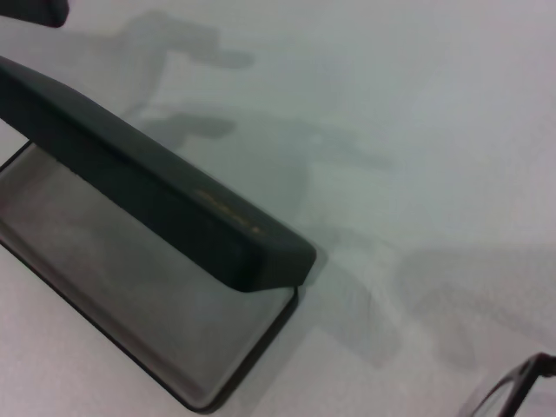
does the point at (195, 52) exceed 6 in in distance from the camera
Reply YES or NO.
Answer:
YES
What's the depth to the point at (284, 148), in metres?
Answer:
0.254 m
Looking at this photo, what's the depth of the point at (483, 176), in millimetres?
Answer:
239 mm
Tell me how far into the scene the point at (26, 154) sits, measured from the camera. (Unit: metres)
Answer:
0.265 m
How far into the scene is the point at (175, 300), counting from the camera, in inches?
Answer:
8.9 in
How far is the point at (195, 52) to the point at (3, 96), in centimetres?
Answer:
11.8 cm
